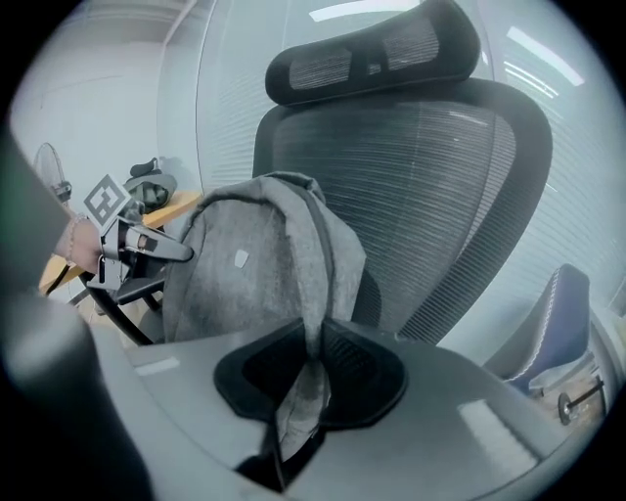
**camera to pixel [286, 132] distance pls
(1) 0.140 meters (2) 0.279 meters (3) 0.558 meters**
(2) 0.279 meters

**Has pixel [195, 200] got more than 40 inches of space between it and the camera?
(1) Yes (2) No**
(2) No

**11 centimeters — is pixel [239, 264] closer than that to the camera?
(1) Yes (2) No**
(2) No

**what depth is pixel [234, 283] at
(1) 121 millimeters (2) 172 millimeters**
(2) 172 millimeters

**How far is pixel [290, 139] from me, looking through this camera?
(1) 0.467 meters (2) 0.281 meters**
(2) 0.281 meters

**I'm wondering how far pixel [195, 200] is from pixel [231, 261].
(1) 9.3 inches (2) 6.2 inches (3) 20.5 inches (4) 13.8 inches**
(3) 20.5 inches

